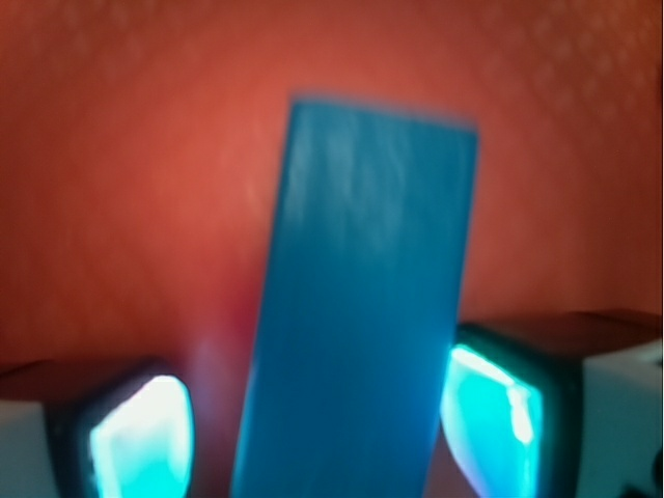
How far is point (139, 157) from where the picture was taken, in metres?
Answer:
0.078 metres.
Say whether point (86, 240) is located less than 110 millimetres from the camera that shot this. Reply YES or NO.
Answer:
YES.
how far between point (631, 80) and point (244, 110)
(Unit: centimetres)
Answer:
10.5 centimetres.
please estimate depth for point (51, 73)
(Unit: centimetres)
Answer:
7.6 centimetres.
